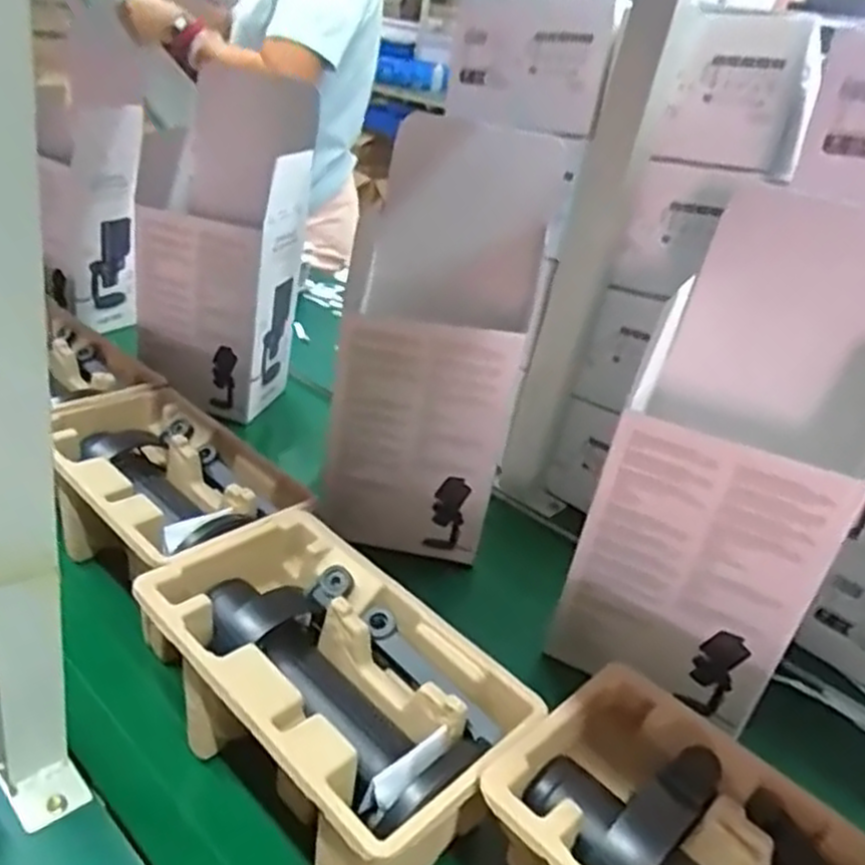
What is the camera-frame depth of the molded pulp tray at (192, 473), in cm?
62.6
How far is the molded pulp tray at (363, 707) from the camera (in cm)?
48.2
